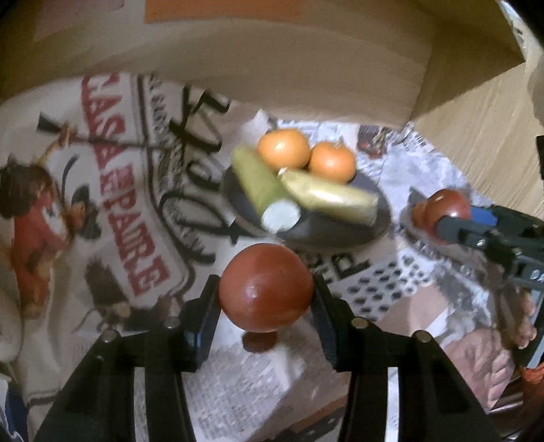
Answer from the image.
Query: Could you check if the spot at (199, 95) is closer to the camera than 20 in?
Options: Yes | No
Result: Yes
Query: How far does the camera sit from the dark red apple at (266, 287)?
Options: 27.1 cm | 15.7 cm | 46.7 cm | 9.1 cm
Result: 9.1 cm
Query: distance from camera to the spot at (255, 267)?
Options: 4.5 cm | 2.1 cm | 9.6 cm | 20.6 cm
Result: 9.6 cm
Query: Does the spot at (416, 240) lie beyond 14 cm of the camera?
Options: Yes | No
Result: Yes
